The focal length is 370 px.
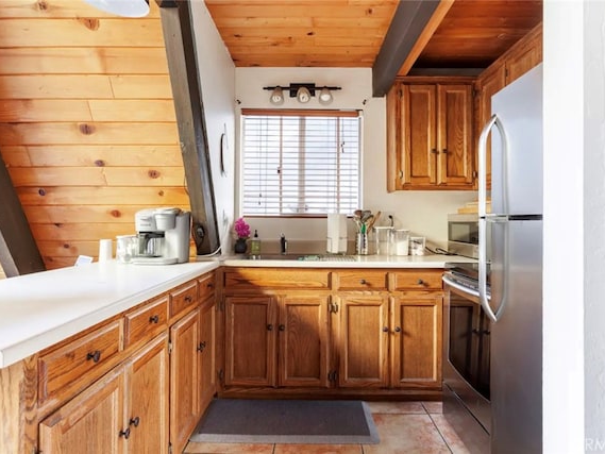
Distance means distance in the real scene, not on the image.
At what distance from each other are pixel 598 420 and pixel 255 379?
1.94 metres

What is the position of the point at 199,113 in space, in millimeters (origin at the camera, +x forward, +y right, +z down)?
(2005, -567, -625)

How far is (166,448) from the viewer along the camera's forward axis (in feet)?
4.93

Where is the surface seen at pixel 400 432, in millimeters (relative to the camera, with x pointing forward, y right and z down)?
(2000, 535, 1123)

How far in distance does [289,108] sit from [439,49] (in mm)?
1207

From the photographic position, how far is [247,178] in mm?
3087

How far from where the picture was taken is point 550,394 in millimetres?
780

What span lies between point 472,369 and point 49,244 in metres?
2.59

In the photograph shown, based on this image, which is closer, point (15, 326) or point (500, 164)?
point (15, 326)

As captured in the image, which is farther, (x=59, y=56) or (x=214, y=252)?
(x=214, y=252)

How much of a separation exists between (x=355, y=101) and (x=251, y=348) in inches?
82.7

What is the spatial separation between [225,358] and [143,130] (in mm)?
1467

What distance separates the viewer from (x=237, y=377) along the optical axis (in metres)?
2.31

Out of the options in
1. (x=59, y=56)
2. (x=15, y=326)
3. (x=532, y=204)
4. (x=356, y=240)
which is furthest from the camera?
(x=356, y=240)

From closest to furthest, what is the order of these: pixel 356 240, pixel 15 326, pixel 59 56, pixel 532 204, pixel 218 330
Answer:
pixel 15 326 < pixel 532 204 < pixel 59 56 < pixel 218 330 < pixel 356 240

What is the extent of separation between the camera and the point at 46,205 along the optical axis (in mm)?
2222

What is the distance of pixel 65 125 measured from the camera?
1.99 metres

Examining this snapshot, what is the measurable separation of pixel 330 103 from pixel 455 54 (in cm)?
99

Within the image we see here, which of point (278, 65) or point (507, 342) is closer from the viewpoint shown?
point (507, 342)

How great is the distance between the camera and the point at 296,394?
7.68 feet

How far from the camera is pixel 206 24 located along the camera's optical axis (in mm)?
2208

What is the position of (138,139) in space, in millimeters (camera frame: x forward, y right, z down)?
(2063, -926, -493)

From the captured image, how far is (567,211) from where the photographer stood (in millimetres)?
722
